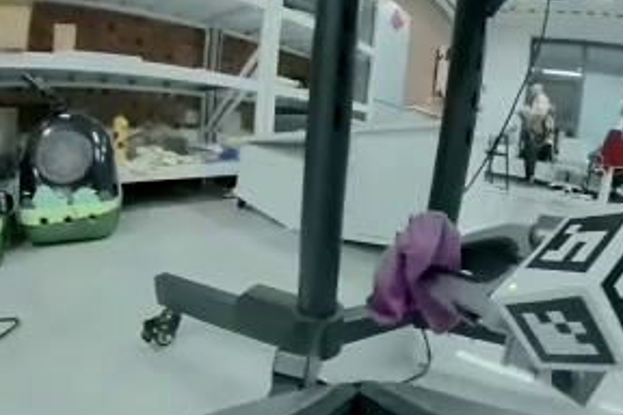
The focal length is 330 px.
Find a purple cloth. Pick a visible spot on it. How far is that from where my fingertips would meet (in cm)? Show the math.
Where the fingertips would meet: at (373, 376), depth ≈ 11.0 cm
Purple cloth: at (422, 253), depth ≈ 27.4 cm
Forward = object depth - fingertip depth = 27.4 - 11.0 = 16.4 cm
Right of the fingertips ≈ 5.3 cm
Down from the fingertips ≈ -3.0 cm
Total distance = sqrt(forward^2 + right^2 + down^2) = sqrt(16.4^2 + 5.3^2 + (-3.0)^2) = 17.5 cm
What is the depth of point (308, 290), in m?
0.38
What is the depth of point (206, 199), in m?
1.59
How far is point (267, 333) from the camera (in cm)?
42.2
